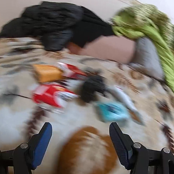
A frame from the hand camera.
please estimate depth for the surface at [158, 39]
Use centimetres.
Depth: 60.5 cm.
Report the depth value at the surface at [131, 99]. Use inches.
It's about 14.0 in away.
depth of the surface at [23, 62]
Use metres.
Close to 0.360 m.
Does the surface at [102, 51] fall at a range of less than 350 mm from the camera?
No.
